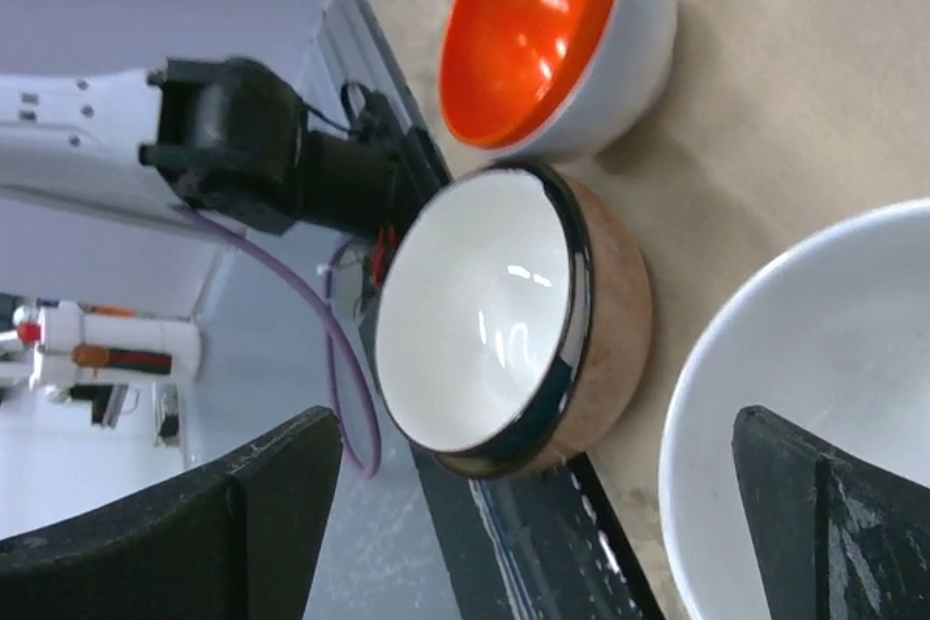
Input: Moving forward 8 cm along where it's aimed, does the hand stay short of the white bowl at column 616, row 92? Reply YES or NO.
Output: YES
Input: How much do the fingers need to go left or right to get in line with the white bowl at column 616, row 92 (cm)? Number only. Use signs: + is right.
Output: 2.9
